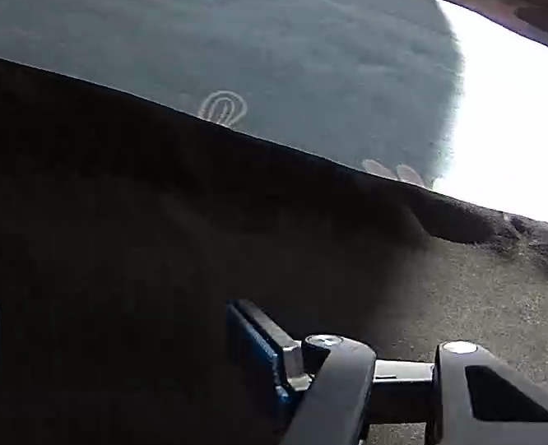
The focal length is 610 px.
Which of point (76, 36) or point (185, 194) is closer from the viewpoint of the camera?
point (185, 194)

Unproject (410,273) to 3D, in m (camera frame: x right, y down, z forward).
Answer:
(0.065, 0.024, 0.285)

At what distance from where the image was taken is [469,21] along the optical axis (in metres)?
0.693

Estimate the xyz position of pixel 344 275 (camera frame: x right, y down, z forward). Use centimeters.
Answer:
(3.2, 2.4, 27.6)

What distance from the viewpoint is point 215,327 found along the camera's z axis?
0.235 metres

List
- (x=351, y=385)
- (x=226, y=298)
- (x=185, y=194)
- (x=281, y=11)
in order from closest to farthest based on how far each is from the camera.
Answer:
1. (x=351, y=385)
2. (x=226, y=298)
3. (x=185, y=194)
4. (x=281, y=11)

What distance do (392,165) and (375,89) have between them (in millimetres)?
110

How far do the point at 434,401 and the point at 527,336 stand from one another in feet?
0.675

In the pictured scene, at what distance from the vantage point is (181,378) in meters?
0.212

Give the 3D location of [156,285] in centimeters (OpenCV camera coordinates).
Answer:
(-4.7, 2.6, 24.5)

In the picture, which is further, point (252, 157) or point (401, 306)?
point (252, 157)

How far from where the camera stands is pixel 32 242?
248 millimetres

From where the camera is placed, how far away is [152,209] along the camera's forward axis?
0.922 ft

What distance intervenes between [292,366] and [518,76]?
0.550 m

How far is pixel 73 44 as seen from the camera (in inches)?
16.39

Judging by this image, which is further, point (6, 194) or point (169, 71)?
point (169, 71)

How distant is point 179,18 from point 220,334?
346 mm

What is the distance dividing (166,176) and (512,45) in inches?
20.55

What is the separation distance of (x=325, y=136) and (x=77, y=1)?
26.8cm

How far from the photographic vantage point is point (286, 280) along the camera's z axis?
265mm

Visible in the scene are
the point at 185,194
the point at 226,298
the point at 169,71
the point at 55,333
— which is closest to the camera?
the point at 55,333

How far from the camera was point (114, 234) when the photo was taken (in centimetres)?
26.4

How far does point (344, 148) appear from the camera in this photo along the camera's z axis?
37.7 centimetres
